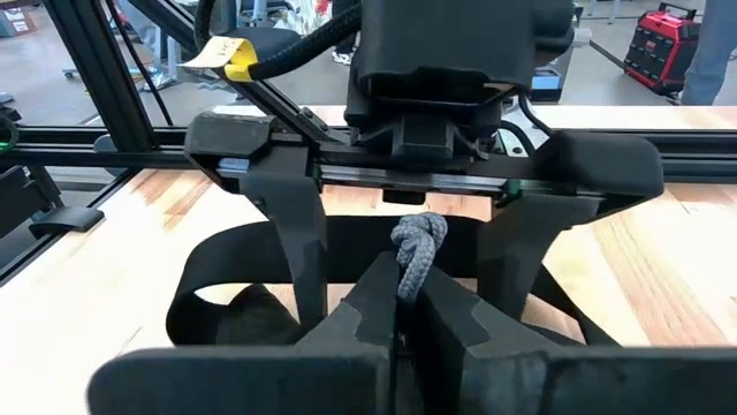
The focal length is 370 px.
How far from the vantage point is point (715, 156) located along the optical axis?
1.099 ft

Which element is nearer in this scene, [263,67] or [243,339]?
[263,67]

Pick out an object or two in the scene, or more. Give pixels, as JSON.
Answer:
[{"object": "grey knotted cord", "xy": [417, 244]}]

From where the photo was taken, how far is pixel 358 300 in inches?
2.93

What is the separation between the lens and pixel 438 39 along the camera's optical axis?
4.23 inches

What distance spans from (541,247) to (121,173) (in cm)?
42.5

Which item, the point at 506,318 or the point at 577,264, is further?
the point at 577,264

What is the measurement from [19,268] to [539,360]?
38.9 centimetres

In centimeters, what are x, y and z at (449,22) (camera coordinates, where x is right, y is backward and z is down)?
(2.4, -10.6, -5.3)

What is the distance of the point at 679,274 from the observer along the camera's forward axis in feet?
0.820

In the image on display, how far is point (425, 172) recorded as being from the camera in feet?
0.541

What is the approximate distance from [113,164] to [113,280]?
0.188 m

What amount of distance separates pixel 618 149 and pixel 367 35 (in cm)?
10.5

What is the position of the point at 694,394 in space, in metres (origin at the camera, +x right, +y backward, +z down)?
(0.031, -0.035, 0.017)

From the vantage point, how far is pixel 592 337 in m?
0.208

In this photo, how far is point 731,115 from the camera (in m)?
0.421

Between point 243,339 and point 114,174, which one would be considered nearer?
point 243,339

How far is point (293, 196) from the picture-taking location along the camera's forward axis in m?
0.142
